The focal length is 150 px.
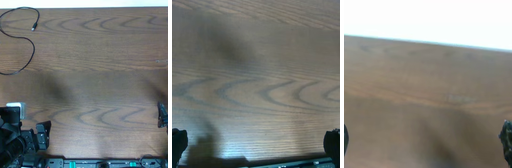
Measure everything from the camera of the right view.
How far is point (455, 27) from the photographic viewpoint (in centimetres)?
60.5

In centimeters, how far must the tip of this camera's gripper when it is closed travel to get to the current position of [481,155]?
27.6

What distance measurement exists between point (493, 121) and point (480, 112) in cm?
3.8

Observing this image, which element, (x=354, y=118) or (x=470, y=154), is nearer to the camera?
(x=470, y=154)

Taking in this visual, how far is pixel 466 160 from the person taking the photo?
12.14 inches

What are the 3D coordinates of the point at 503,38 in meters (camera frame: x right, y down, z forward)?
(0.301, -0.181, 0.612)

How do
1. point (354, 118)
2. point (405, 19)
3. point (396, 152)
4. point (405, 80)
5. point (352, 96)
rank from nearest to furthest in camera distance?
point (396, 152)
point (354, 118)
point (352, 96)
point (405, 80)
point (405, 19)

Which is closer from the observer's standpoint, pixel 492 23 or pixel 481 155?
pixel 481 155

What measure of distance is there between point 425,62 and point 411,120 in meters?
0.246

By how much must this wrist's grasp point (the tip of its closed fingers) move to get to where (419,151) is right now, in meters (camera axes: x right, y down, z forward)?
(-0.013, 0.107, 0.220)

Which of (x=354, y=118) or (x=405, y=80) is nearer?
(x=354, y=118)

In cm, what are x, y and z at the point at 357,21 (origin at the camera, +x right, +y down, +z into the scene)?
(-30.6, -27.0, 63.8)

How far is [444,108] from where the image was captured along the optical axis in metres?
0.399

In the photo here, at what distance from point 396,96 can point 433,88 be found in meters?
0.110

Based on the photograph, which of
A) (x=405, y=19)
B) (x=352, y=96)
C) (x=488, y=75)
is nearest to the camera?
(x=352, y=96)

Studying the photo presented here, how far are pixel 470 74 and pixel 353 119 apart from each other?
1.233ft

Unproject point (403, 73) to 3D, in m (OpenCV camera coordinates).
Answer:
(-0.083, -0.036, 0.495)

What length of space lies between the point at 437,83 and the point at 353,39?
43.8 centimetres

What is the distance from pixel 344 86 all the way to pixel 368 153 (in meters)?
0.227

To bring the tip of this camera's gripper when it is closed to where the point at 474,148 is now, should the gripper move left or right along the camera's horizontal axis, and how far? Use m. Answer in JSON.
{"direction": "right", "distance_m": 0.102}

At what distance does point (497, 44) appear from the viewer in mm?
632

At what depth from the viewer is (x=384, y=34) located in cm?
66.2

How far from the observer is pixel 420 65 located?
0.532 meters

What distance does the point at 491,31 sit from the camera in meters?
0.600

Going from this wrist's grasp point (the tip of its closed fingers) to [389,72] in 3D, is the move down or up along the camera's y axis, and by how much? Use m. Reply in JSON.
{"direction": "up", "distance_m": 0.072}

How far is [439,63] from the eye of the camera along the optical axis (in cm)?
54.5

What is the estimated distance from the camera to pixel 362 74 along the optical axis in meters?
0.481
